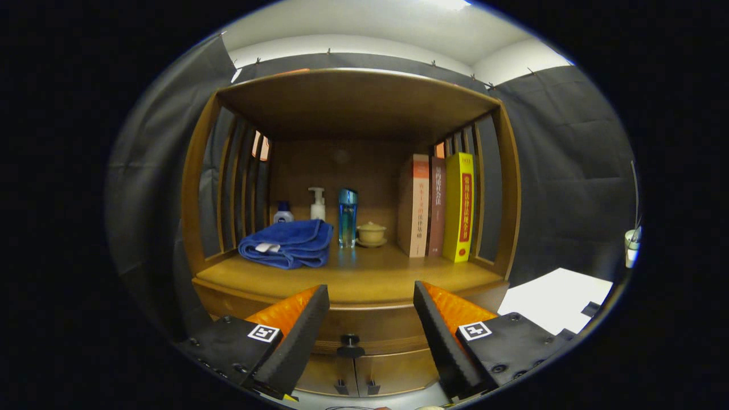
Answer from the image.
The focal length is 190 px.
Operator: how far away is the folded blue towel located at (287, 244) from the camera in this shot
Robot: 0.335 meters
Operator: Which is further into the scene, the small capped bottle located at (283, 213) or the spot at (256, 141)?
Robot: The small capped bottle located at (283, 213)
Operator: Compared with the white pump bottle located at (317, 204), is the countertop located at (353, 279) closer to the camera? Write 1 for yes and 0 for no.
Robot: 1
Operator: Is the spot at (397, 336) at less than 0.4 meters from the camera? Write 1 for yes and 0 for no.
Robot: 1
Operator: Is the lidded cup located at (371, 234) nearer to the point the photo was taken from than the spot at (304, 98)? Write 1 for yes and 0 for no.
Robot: 0
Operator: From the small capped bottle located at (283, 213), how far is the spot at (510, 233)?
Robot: 0.566 meters
